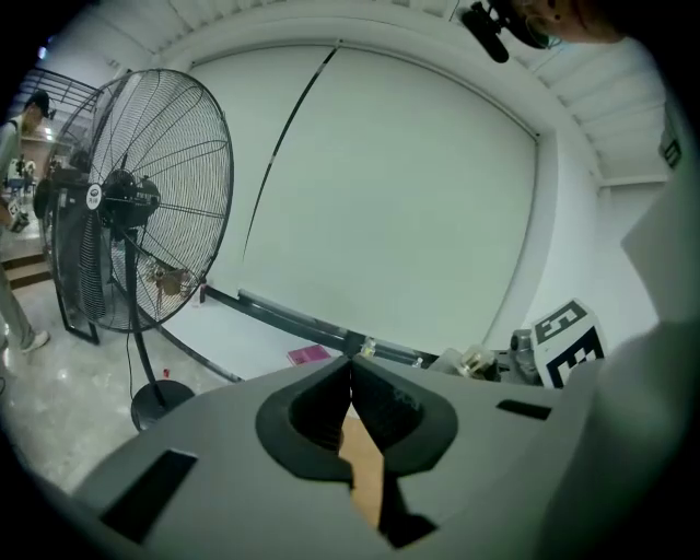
(1) Pixel (365, 372) vs pixel (500, 284): is the first one nearer the camera? Return a boolean.
Solution: True
(2) Next: depth of pixel (241, 303) minus depth of pixel (353, 230). Use a full sentence.
Solution: From the camera, pixel (241, 303) is more distant than pixel (353, 230) by 9.4 inches.
(3) Pixel (349, 212) — depth? Use a full sentence.
Solution: Seen from the camera, pixel (349, 212) lies at a depth of 33.2 inches.
